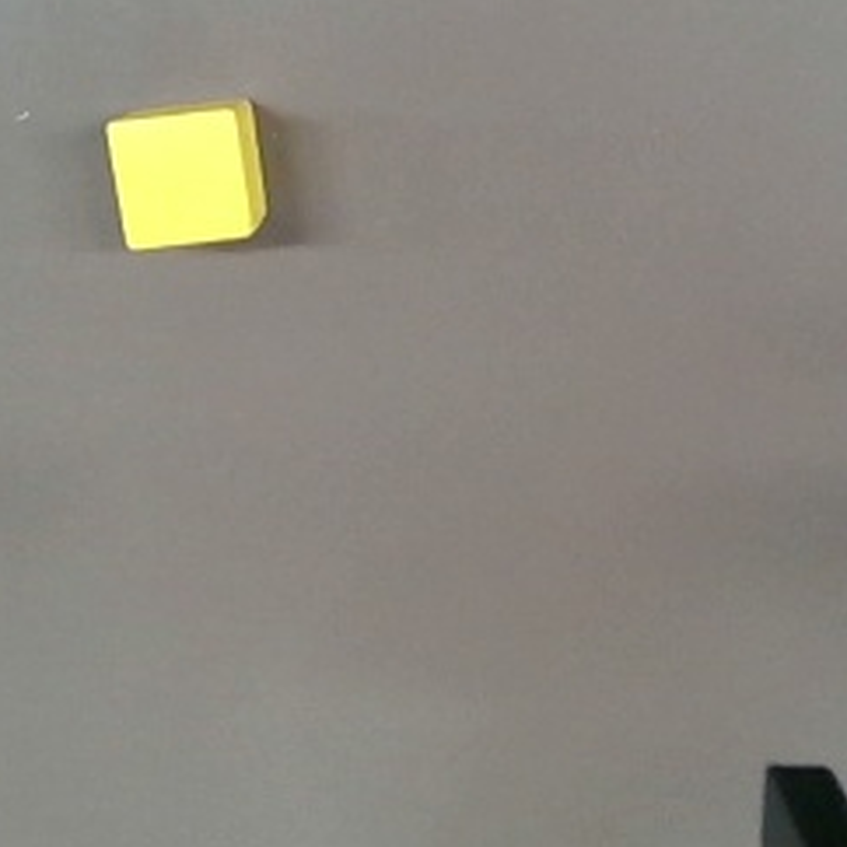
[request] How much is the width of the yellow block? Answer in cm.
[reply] 5.5 cm
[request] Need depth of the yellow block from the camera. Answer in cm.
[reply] 51.8 cm
